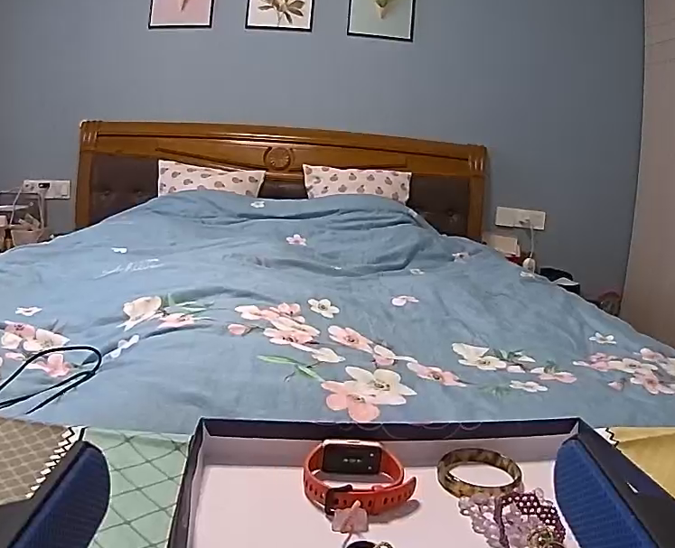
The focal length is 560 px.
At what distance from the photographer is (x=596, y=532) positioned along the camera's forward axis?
0.279ft

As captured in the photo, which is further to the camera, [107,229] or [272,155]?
[272,155]

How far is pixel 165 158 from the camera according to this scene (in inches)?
89.11

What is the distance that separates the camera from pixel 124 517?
28.8 centimetres

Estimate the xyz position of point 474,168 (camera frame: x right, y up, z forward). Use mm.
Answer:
(609, 470, 2394)

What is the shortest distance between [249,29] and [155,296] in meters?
1.734

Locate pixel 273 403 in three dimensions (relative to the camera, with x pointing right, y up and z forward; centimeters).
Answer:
(-7.0, -14.1, 59.5)

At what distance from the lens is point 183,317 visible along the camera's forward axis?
83.3 centimetres

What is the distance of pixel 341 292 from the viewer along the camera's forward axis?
4.048ft

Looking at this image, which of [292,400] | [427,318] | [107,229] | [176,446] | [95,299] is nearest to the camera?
[176,446]

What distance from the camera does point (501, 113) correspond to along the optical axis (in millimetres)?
2428

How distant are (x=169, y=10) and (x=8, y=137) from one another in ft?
3.215

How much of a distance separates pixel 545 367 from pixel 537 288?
57.8cm

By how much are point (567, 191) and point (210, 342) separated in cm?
226.0

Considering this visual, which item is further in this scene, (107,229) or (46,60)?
(46,60)

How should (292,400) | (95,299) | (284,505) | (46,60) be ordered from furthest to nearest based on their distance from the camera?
(46,60) → (95,299) → (292,400) → (284,505)

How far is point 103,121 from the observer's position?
2274mm

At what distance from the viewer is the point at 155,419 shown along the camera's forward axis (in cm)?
53.3

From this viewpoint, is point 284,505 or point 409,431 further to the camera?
point 409,431

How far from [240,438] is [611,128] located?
8.777 feet

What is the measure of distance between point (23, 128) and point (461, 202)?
2064 mm

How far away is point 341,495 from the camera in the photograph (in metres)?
0.316

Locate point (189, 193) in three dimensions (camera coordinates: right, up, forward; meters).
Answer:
(-0.569, 0.311, 2.078)
